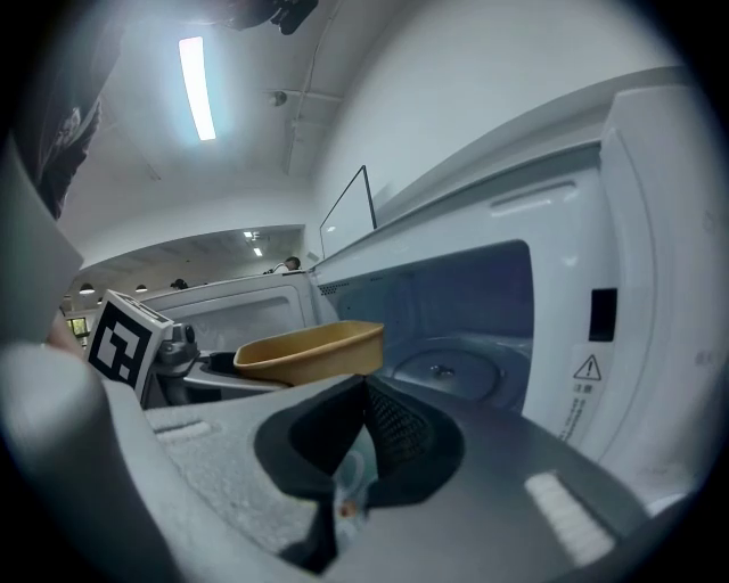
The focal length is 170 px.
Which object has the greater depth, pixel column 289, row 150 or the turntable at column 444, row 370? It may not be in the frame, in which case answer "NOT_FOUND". Of the two, pixel column 289, row 150 and the turntable at column 444, row 370, the farther is pixel column 289, row 150.
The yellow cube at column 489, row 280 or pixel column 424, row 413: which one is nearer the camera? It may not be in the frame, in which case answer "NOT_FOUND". NOT_FOUND
